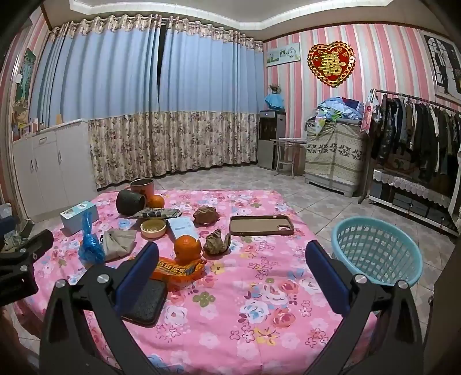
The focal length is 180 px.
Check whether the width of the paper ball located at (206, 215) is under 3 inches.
yep

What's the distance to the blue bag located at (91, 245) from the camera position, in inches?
about 9.3 inches

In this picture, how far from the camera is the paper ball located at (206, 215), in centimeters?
about 41.4 centimeters

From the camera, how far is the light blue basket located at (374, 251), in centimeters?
about 35.2 centimeters

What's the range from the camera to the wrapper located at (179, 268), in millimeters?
about 268 millimeters

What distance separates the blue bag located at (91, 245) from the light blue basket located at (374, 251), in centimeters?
about 67.0 centimeters

